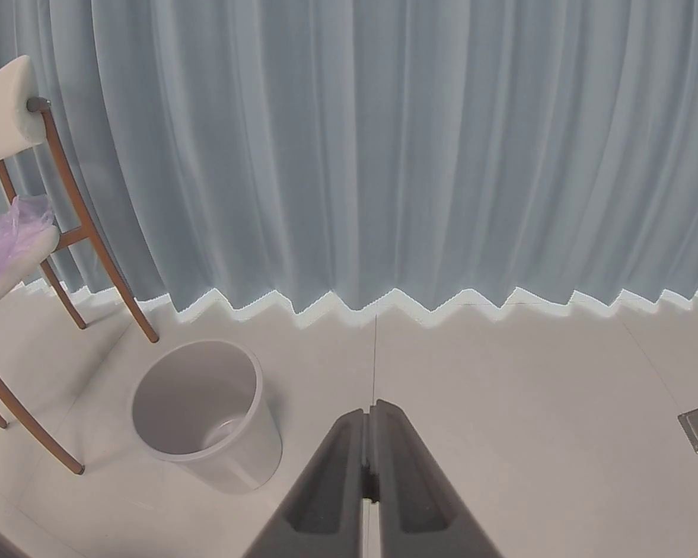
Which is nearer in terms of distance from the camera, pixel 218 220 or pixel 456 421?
pixel 456 421

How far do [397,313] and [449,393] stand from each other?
0.28 metres

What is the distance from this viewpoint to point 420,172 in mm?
654

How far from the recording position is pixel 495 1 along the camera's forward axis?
40.1 centimetres

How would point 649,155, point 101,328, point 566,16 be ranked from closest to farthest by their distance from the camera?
point 566,16, point 649,155, point 101,328

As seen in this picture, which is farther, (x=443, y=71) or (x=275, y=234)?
(x=275, y=234)

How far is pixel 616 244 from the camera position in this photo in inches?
25.33

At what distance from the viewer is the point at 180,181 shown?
29.10 inches

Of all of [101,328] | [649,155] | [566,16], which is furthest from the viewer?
[101,328]

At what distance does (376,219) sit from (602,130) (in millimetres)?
569

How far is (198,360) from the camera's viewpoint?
0.54 meters

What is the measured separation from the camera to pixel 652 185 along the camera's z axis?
1.726ft

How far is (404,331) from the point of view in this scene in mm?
799

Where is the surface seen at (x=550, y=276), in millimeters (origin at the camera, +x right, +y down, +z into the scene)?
(559, -1, 751)

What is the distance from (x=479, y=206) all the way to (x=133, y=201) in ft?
2.83

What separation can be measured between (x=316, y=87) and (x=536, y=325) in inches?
31.62

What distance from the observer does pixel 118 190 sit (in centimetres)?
71.4

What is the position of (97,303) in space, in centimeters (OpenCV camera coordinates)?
(-94.5, 10.6, 97.8)

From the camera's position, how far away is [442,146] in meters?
0.58

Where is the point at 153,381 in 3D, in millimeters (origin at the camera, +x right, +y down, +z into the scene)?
(-333, 177, 467)

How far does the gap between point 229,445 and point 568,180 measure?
2.754ft

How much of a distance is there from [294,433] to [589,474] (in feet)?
1.96
